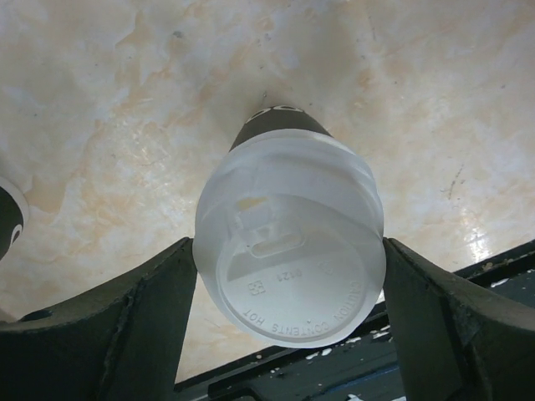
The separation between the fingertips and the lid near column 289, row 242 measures 0.017 m.
